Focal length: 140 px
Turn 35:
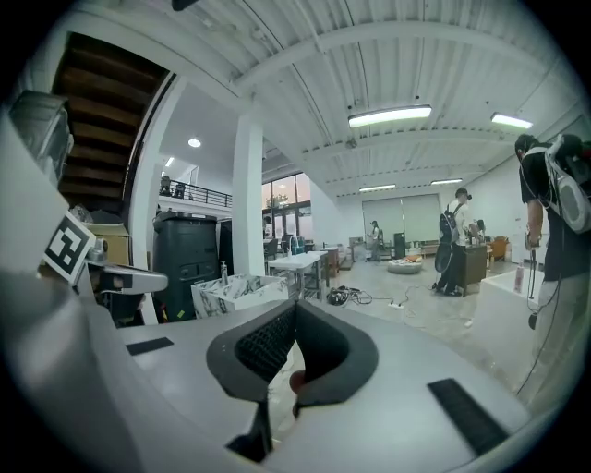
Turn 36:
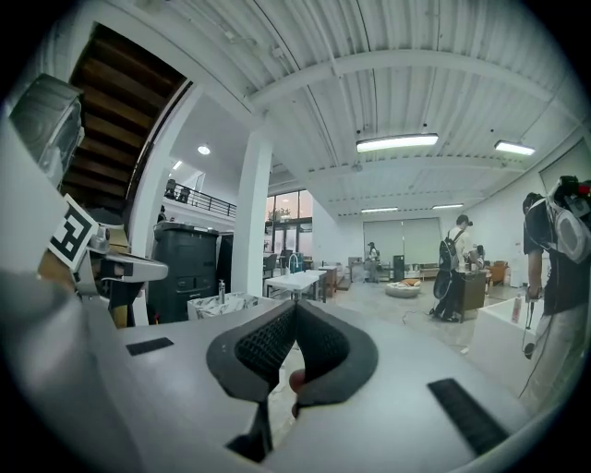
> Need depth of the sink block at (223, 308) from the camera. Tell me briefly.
0.81 metres or so.
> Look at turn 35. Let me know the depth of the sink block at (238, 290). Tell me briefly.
0.95 metres, roughly.
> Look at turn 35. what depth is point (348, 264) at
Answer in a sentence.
The depth is 4.70 metres.
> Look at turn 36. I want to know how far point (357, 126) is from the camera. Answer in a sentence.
It's 1.69 metres away.
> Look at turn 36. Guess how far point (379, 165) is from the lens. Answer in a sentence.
Its depth is about 2.36 metres.
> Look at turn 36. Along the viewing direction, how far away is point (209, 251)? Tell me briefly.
Approximately 1.18 metres.
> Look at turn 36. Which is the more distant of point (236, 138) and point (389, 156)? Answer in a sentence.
The farther one is point (236, 138).
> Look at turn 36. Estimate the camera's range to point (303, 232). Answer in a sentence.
The camera is 6.57 metres from point (303, 232).
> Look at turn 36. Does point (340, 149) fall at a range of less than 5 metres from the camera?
yes
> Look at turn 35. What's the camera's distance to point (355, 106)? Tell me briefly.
Roughly 1.58 metres from the viewpoint.
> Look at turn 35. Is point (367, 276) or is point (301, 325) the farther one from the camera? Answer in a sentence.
Point (367, 276) is farther.
